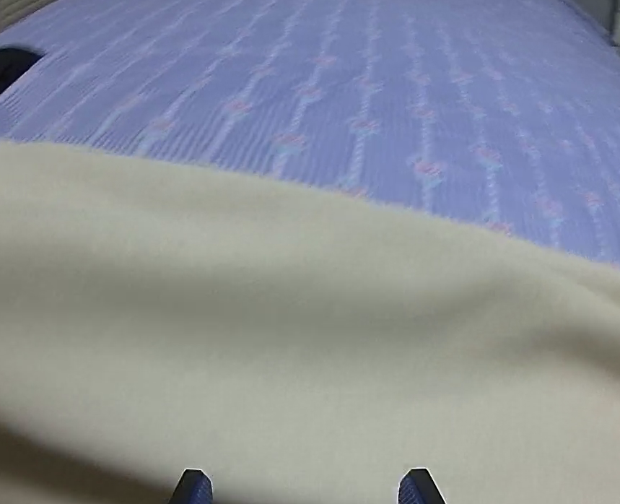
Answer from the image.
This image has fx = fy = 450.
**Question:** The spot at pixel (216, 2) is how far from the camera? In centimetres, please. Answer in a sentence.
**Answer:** Seen from the camera, the spot at pixel (216, 2) lies at a depth of 62.9 centimetres.

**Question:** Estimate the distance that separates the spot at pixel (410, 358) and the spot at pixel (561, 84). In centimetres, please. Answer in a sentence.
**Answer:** The actual distance between the spot at pixel (410, 358) and the spot at pixel (561, 84) is close to 59.6 centimetres.

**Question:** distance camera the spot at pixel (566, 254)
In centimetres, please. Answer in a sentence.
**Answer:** The spot at pixel (566, 254) has a depth from the camera of 26.2 centimetres.

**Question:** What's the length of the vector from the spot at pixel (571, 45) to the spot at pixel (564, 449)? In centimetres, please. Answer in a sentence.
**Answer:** The actual distance between the spot at pixel (571, 45) and the spot at pixel (564, 449) is close to 107.3 centimetres.

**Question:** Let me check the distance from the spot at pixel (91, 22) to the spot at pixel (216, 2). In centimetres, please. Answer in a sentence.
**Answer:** Between the spot at pixel (91, 22) and the spot at pixel (216, 2), the distance is 19.5 centimetres.

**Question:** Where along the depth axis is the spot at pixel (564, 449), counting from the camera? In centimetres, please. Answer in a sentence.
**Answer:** In camera coordinates, the spot at pixel (564, 449) has a depth of 18.7 centimetres.

